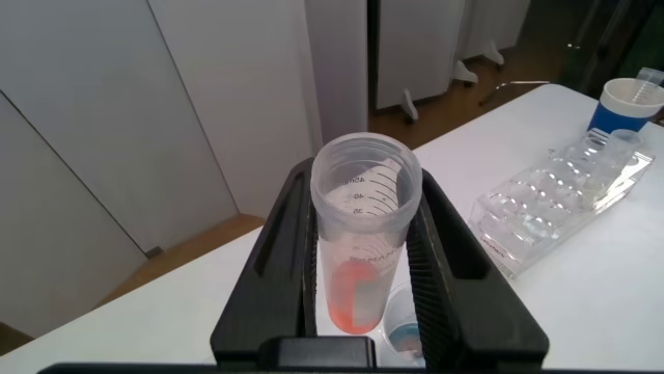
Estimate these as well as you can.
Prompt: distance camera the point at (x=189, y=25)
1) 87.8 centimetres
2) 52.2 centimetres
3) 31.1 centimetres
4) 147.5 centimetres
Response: 1)

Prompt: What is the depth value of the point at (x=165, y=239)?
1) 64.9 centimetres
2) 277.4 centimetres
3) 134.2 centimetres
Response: 3)

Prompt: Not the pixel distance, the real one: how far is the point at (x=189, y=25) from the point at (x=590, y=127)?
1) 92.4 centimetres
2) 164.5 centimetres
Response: 1)

